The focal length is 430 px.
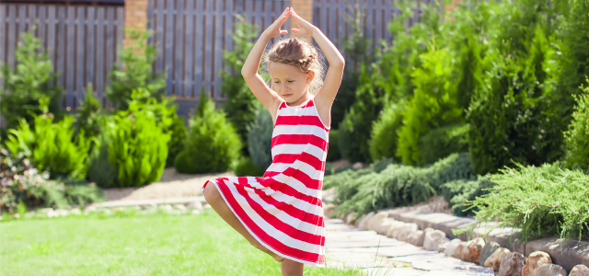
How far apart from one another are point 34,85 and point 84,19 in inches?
92.1

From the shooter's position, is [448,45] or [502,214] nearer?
[502,214]

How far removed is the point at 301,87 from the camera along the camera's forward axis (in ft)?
6.37

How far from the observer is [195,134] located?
28.1 feet

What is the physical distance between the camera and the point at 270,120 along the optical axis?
25.8 ft

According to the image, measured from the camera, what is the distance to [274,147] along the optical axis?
1.92 meters

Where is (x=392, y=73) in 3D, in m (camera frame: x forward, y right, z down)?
(8.70, 1.96, -1.30)

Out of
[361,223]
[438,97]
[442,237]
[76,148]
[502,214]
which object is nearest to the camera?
[502,214]

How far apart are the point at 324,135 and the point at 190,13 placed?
33.3 feet

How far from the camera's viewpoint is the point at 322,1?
1132 cm

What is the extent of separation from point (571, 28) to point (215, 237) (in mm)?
3693

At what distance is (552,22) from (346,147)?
4.44 metres

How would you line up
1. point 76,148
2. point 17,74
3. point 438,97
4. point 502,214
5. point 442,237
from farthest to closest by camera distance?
point 17,74 → point 76,148 → point 438,97 → point 442,237 → point 502,214

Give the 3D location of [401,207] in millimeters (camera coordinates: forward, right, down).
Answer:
(4750, 1173, 760)

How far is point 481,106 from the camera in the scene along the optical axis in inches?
180

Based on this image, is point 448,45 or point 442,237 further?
point 448,45

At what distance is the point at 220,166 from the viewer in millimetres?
8664

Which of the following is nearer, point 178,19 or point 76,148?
point 76,148

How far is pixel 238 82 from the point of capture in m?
9.84

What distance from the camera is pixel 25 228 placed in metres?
4.95

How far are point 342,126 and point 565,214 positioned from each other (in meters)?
6.51

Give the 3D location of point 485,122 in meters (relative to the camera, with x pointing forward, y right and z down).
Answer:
(4.48, 1.97, -0.16)

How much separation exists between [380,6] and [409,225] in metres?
8.87
